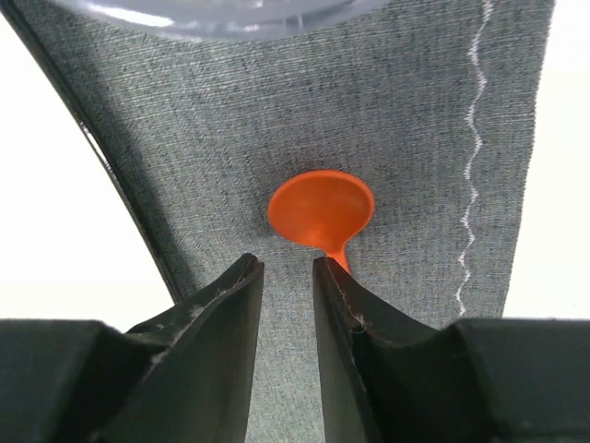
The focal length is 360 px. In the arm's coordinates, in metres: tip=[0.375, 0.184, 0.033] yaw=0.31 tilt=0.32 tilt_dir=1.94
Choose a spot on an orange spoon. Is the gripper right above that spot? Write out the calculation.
Orange spoon: pixel (320, 208)
Where the gripper would land: (287, 241)
Gap right in the picture: about 0.013 m
Gap up in the picture: about 0.022 m
Picture right, in the arm's axes = (cos(yaw), sin(yaw)) = (cos(0.31), sin(0.31)) = (0.952, 0.305)
Picture up, in the arm's axes = (-sin(yaw), cos(yaw)) = (-0.305, 0.952)
Move = gap right * picture right + gap up * picture up = 0.013 * (0.952, 0.305) + 0.022 * (-0.305, 0.952) = (0.006, 0.025) m
Target = tip + move = (0.375, 0.184) + (0.006, 0.025) = (0.381, 0.209) m
Length of the move = sqrt(0.006^2 + 0.025^2) = 0.026 m
Lined up (within 0.02 m)? 0.026 >= 0.02, so no
